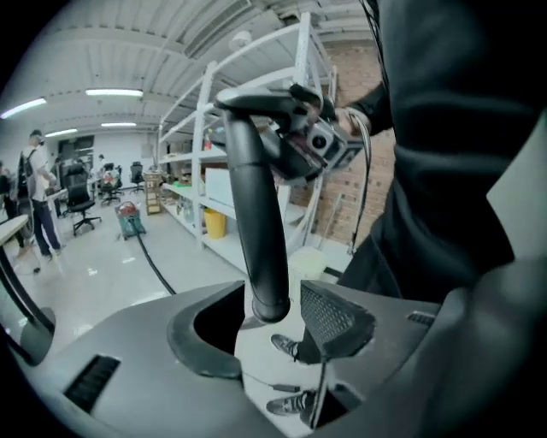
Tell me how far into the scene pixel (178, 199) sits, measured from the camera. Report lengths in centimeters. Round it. 228 centimeters
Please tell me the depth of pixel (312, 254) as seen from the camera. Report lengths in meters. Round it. 0.91 meters
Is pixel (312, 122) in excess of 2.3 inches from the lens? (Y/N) Y
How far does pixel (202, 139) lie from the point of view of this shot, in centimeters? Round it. 102 centimeters
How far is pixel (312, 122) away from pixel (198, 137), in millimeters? 1316 millimeters
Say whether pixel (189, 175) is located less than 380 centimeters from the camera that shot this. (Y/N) Y
